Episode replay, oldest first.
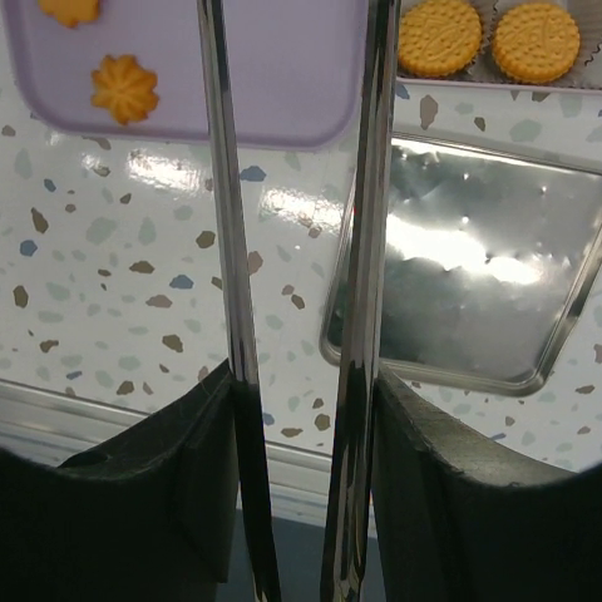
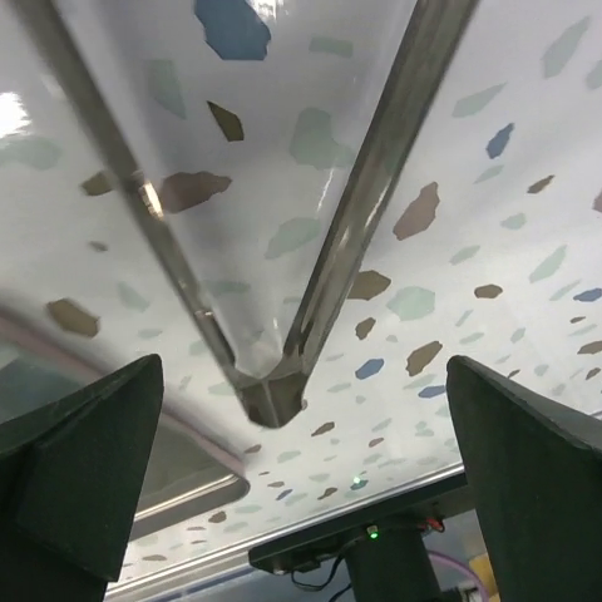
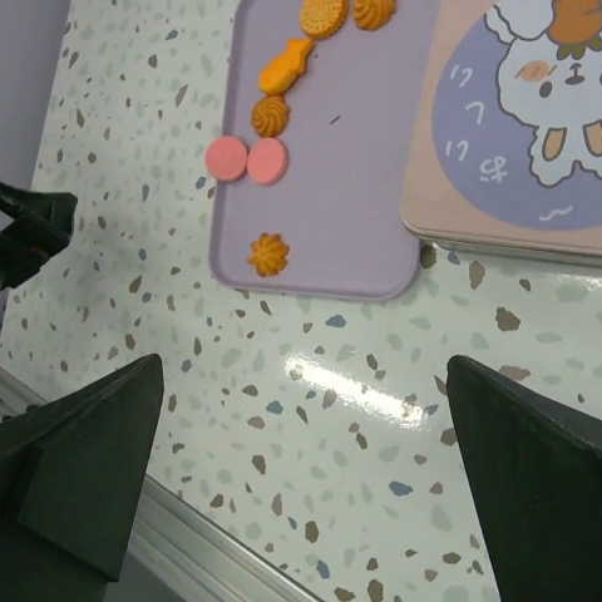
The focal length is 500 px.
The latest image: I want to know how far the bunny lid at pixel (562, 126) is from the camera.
287 mm
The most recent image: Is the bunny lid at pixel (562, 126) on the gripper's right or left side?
right
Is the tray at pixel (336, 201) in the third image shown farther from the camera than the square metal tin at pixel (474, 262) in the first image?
yes
